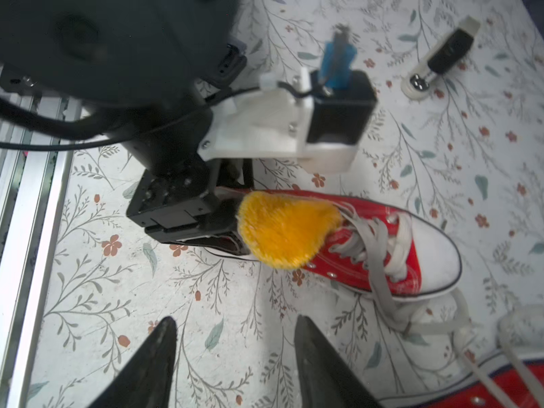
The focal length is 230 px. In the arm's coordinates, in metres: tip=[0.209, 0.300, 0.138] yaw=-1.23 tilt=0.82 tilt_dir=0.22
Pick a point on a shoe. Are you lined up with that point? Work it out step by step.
Shoe: at (381, 254)
Going straight down, the gripper lands at: (221, 308)
Offset right in the image ≈ 0.123 m
Offset up in the image ≈ 0.040 m
Image right, in the arm's axes = (cos(yaw), sin(yaw)) = (cos(-1.23), sin(-1.23)) = (0.334, -0.942)
Image up, in the arm's axes = (-sin(yaw), cos(yaw)) = (0.942, 0.334)
Move = offset right × image right + offset up × image up = 0.123 × (0.334, -0.942) + 0.040 × (0.942, 0.334) = (0.079, -0.103) m
Target = tip + move = (0.209, 0.300) + (0.079, -0.103) = (0.288, 0.197) m
Distance to move = √(0.079² + (-0.103)²) = 0.130 m
Lined up (within 0.02 m)? 0.130 ≥ 0.02, so no
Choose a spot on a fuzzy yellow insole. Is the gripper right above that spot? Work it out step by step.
Fuzzy yellow insole: at (286, 229)
Going straight down, the gripper lands at: (221, 308)
Offset right in the image ≈ 0.031 m
Offset up in the image ≈ 0.046 m
Image right, in the arm's axes = (cos(yaw), sin(yaw)) = (cos(-1.23), sin(-1.23)) = (0.334, -0.942)
Image up, in the arm's axes = (-sin(yaw), cos(yaw)) = (0.942, 0.334)
Move = offset right × image right + offset up × image up = 0.031 × (0.334, -0.942) + 0.046 × (0.942, 0.334) = (0.054, -0.014) m
Target = tip + move = (0.209, 0.300) + (0.054, -0.014) = (0.263, 0.286) m
Distance to move = √(0.054² + (-0.014)²) = 0.056 m
Lined up (within 0.02 m)? 0.056 ≥ 0.02, so no
